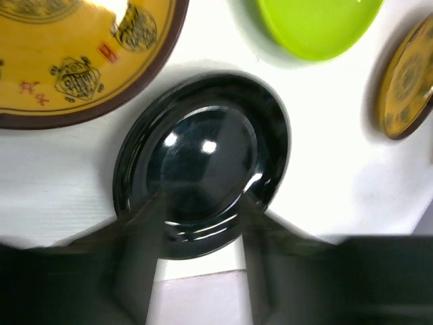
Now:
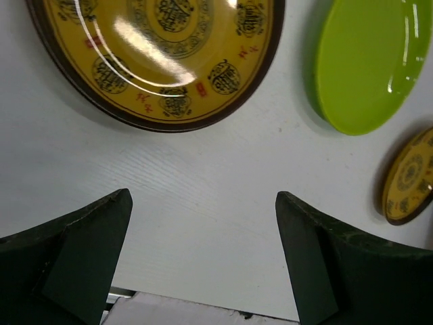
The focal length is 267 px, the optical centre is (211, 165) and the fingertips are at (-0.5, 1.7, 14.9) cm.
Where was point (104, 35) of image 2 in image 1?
out of view
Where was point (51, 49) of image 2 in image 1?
out of view
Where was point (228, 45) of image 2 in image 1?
out of view
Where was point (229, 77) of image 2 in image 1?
[140, 25]
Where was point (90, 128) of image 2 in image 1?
out of view
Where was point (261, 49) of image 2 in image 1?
out of view
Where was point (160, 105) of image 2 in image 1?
[58, 90]
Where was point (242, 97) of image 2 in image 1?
[164, 50]
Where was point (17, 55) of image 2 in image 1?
out of view
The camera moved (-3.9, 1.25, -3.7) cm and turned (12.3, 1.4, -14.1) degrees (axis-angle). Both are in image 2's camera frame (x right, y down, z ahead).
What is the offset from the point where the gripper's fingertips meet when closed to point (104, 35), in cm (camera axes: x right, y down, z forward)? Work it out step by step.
Same point in image 1: out of view, so can't triangulate
Estimated depth ~ 15.0 cm
Right of the camera = (x - centre x) * depth / focal length = (104 - 211) * 15.0 / 267 = -6.0 cm
Down from the camera = (y - centre y) * depth / focal length = (35 - 165) * 15.0 / 267 = -7.3 cm
Offset = (right, down, depth) - fingertips = (-6.0, -7.3, 15.0) - (-0.5, 1.7, 14.9) = (-5.5, -9.0, 0.1) cm
Between the fingers? no
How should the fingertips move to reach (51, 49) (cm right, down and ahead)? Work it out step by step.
Same point in image 1: out of view, so can't triangulate
Estimated depth ~ 13.2 cm
Right of the camera ~ -8.1 cm
Down from the camera ~ -5.8 cm
Offset = (right, down, depth) - fingertips = (-8.1, -5.8, 13.2) - (-0.5, 1.7, 14.9) = (-7.6, -7.5, -1.7) cm
Between the fingers? no
